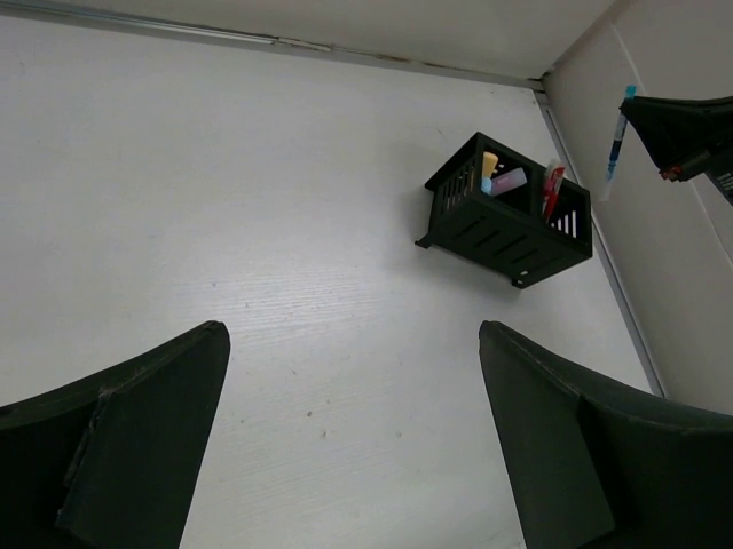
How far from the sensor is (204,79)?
0.56m

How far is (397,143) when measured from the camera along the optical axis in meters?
0.66

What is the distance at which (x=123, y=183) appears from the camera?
476mm

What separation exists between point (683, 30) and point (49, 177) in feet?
2.92

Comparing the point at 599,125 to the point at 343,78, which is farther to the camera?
the point at 599,125

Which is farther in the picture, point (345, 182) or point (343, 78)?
point (343, 78)

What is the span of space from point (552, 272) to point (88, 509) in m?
0.61

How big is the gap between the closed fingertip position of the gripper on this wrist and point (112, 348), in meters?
0.36

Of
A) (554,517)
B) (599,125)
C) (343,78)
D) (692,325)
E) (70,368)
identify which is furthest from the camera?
(599,125)

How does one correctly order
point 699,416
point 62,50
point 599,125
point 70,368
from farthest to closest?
point 599,125 > point 62,50 > point 70,368 > point 699,416

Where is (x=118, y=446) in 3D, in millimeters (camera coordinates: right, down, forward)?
(-48, 32, 84)

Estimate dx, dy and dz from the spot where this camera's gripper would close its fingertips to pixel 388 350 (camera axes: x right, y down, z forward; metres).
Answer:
(0.029, 0.068, 0.392)

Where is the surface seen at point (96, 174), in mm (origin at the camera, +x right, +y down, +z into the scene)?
(-288, -113, 468)

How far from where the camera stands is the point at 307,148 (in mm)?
592

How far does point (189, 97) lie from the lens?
1.787 ft

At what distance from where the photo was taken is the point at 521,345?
0.12 m

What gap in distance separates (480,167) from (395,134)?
186 millimetres

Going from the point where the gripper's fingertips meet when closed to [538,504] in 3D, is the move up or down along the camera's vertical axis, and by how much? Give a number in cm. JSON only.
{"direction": "down", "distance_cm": 3.3}

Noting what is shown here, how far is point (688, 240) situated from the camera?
27.97 inches

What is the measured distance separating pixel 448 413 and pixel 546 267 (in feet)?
0.77

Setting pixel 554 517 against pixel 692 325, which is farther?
pixel 692 325

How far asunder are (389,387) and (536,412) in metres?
0.44

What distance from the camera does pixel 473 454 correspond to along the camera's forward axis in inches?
21.34

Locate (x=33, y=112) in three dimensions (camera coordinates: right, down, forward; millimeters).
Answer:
(-351, -176, 463)

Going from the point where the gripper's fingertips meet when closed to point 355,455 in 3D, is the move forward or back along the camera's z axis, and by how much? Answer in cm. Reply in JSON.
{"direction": "forward", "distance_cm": 33.3}

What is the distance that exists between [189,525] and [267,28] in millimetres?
623

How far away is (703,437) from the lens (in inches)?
1.96
